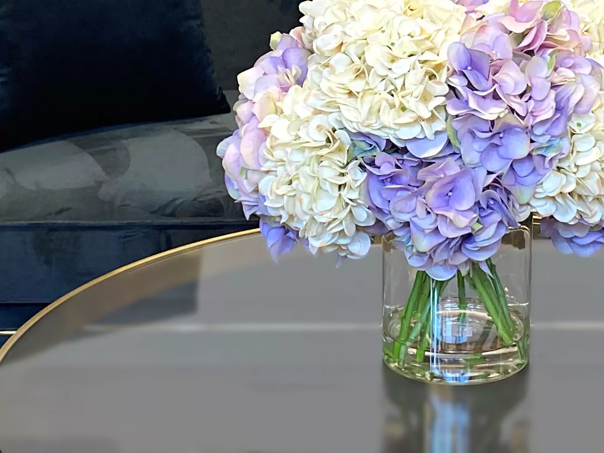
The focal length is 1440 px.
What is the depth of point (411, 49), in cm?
125.9
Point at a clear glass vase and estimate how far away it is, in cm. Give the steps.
Position in the image: (458, 315)
Edges: (383, 335), (528, 297)
Apparent span = √((528 - 383)² + (335 - 297)²) = 150 px
Physical span ≈ 14.8 cm
Distance = focal length · physical span / apparent span = 1440 · 14.8 / 150 = 142.1 cm
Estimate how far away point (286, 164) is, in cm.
131.5
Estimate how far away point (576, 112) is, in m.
1.290
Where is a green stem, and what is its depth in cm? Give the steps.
Position in the image: (409, 313)
Edges: (394, 359), (422, 271)
Apparent span = √((422 - 394)² + (359 - 271)²) = 92 px
Physical span ≈ 9.2 cm
Distance = focal length · physical span / apparent span = 1440 · 9.2 / 92 = 144.0 cm
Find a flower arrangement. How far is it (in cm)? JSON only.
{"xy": [447, 121], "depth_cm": 127.1}
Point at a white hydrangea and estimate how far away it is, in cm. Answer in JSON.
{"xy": [383, 50], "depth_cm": 126.0}
